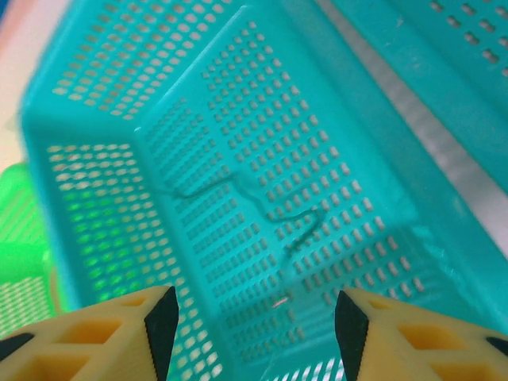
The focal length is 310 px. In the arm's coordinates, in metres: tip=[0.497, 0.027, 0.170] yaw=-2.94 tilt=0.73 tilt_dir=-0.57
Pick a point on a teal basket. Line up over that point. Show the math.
Teal basket: pixel (221, 155)
Where the gripper would land: (369, 243)
Offset right in the image ~ -0.130 m
Offset up in the image ~ 0.070 m
Image right, in the arm's axes = (cos(yaw), sin(yaw)) = (cos(-2.94), sin(-2.94)) = (-0.980, -0.200)
Image up, in the arm's axes = (-sin(yaw), cos(yaw)) = (0.200, -0.980)
Move = offset right * image right + offset up * image up = -0.130 * (-0.980, -0.200) + 0.070 * (0.200, -0.980) = (0.141, -0.043) m
Goal = tip + move = (0.497, 0.027) + (0.141, -0.043) = (0.638, -0.016) m
Length of the move = sqrt(0.141**2 + (-0.043)**2) = 0.147 m
Already lined up (within 0.02 m)? 0.147 >= 0.02, so no
